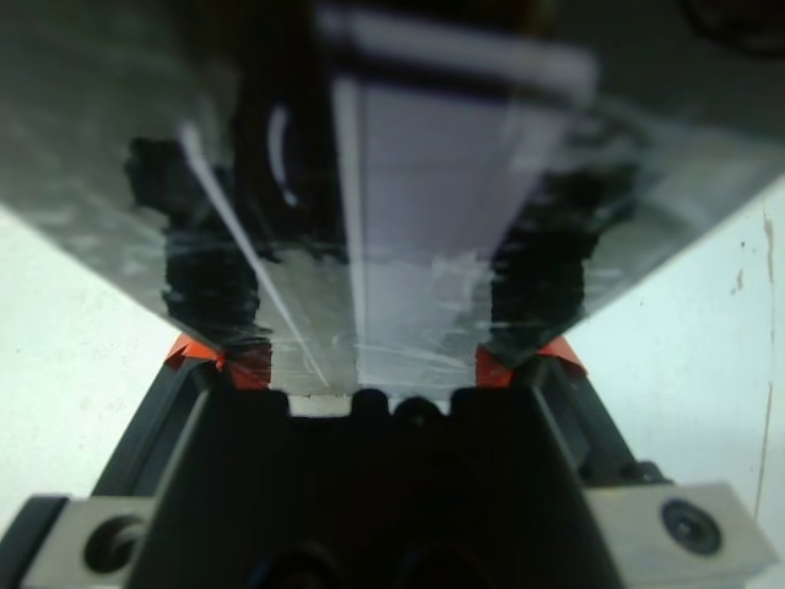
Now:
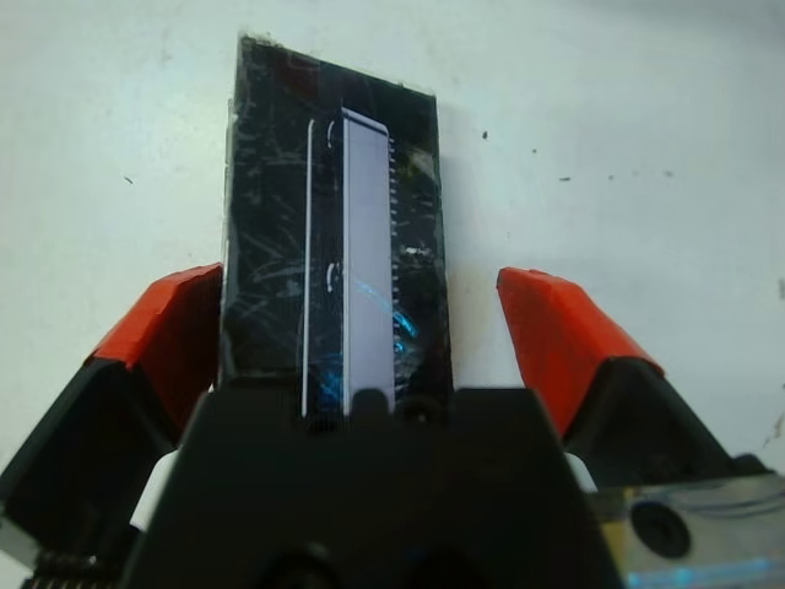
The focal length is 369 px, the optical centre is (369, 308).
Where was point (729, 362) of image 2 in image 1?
[711, 233]
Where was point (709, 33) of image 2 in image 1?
out of view
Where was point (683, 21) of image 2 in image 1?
out of view
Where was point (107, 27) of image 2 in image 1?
out of view
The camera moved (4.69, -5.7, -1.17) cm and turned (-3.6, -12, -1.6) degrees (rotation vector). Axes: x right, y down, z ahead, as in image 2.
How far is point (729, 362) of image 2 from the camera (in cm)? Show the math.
Same point in image 1: (711, 233)
Lens distortion: small
With the camera's turn undone = (711, 233) rotated by (3.6, 12, 1.6) degrees = (904, 198)
Shift in x = 904 - 729 = 175 px
Pixels from centre = 904 - 369 = 535 px
Depth = (focal length * move right - pixels from centre * move ahead) / shift = (369 * 4.69 - 535 * (-1.17)) / 175 = (1730.61 - (-625.95)) / 175 = 2356.56 / 175 = 13.5 cm
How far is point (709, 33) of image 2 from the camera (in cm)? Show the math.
Same point in image 1: out of view, so can't triangulate
Depth: about 13.4 cm
